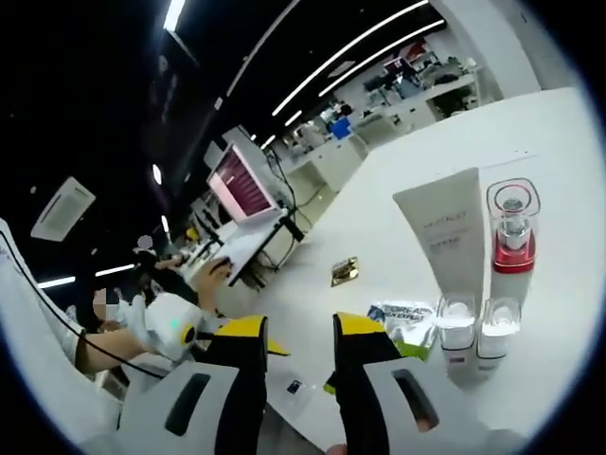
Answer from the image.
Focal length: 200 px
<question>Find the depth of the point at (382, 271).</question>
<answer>roughly 332 mm</answer>
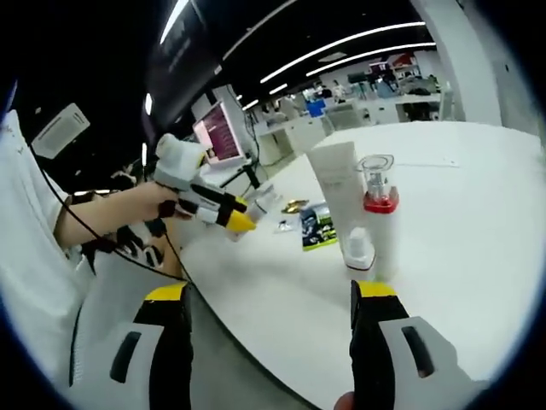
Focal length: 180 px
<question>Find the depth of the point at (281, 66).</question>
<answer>roughly 3952 mm</answer>
